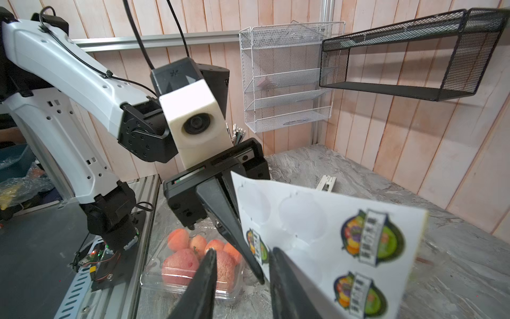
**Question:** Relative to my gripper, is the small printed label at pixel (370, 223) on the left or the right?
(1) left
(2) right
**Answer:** 2

